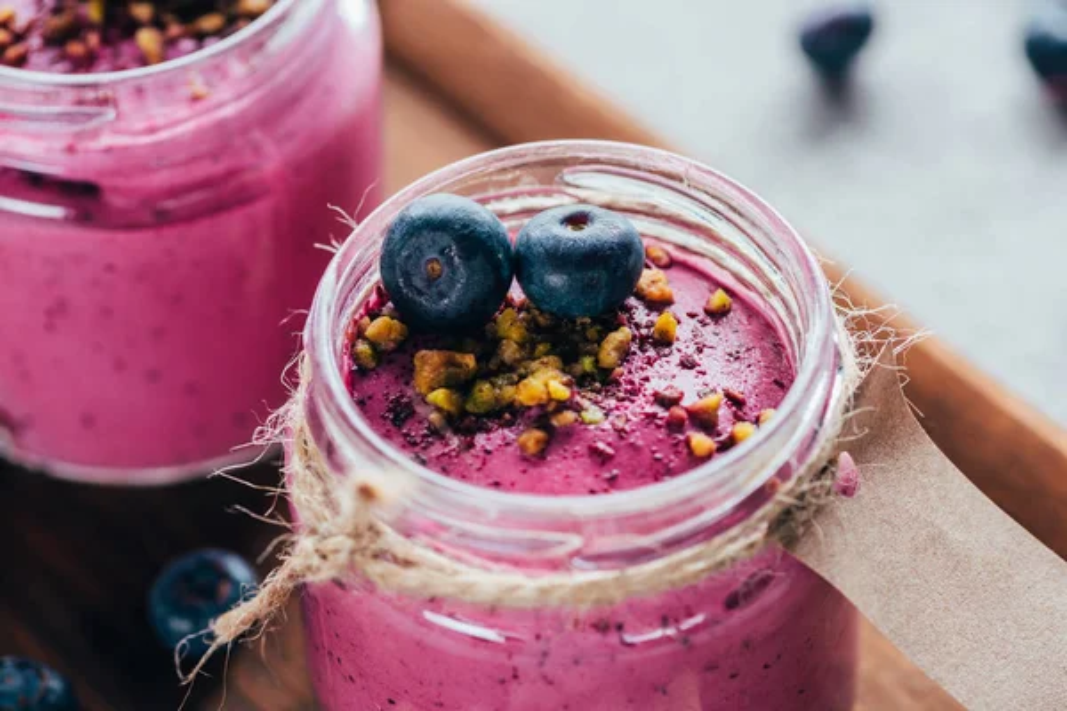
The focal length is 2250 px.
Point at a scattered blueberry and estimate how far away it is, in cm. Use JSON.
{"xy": [447, 263], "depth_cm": 28.1}
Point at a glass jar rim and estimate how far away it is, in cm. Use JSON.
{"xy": [619, 498], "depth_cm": 25.9}
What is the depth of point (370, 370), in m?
0.293
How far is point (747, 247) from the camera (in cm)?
30.1
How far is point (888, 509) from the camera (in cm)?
28.3
